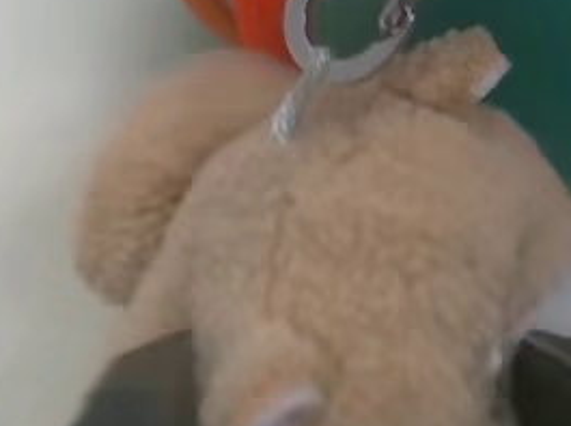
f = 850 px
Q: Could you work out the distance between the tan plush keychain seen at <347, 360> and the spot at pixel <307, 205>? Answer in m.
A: 0.018
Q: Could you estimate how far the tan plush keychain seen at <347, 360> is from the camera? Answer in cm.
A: 8.3
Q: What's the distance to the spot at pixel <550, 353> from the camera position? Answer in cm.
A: 8.0
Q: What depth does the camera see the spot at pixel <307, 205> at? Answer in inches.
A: 3.6
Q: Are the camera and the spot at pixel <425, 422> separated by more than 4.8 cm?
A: Yes.
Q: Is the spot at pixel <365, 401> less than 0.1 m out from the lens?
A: Yes.
